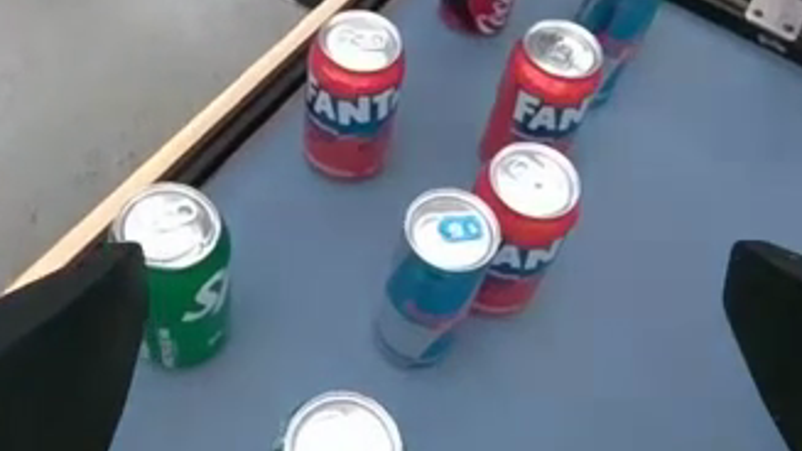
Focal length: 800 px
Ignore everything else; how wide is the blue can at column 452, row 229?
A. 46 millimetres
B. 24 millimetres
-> A. 46 millimetres
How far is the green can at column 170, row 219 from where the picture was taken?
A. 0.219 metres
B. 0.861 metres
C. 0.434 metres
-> C. 0.434 metres
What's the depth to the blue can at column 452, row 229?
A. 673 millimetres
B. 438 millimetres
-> B. 438 millimetres
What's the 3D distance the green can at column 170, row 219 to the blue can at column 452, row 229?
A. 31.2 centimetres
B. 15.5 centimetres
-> B. 15.5 centimetres
